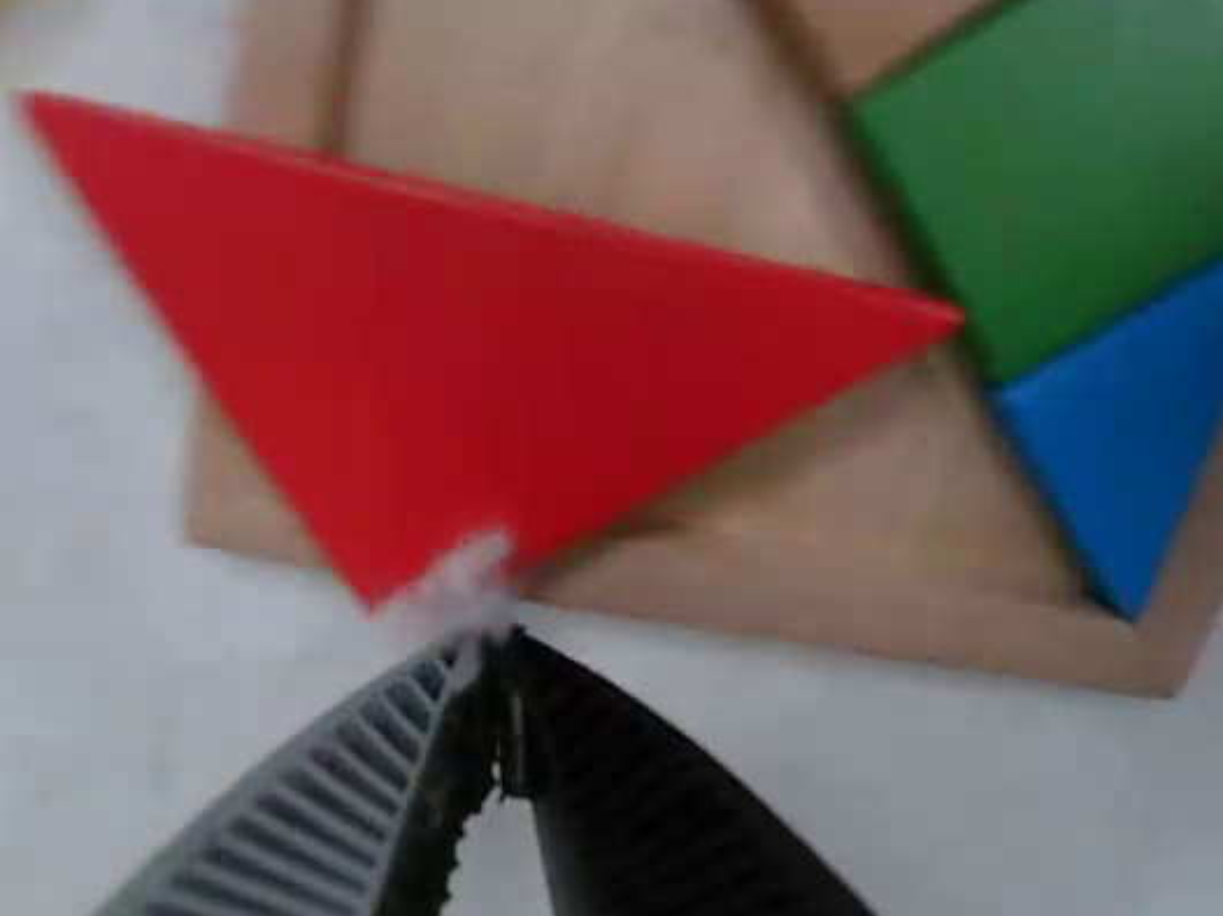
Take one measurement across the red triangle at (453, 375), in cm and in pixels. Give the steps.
Physical size ≈ 4.7 cm
Opposite edges: (405, 583), (494, 200)
Apparent size = sqrt((494 - 405)^2 + (583 - 200)^2) = 393 px
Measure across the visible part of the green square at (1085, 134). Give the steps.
Physical size ≈ 3.4 cm
Opposite edges: (1008, 3), (1170, 280)
Apparent size = sqrt((1170 - 1008)^2 + (280 - 3)^2) = 321 px
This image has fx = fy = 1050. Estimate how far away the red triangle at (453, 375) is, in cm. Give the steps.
Distance from the camera = focal length * physical size / apparent size = 1050 * 4.7 / 393 = 12.6 cm
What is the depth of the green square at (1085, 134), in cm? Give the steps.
Distance from the camera = focal length * physical size / apparent size = 1050 * 3.4 / 321 = 11.1 cm
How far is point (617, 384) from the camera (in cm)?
11.8
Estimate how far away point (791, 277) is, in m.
0.11
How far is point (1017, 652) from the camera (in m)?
0.13
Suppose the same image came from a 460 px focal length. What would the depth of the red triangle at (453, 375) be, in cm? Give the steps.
Distance from the camera = focal length * physical size / apparent size = 460 * 4.7 / 393 = 5.5 cm
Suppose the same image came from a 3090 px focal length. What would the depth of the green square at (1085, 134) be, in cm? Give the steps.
Distance from the camera = focal length * physical size / apparent size = 3090 * 3.4 / 321 = 32.7 cm
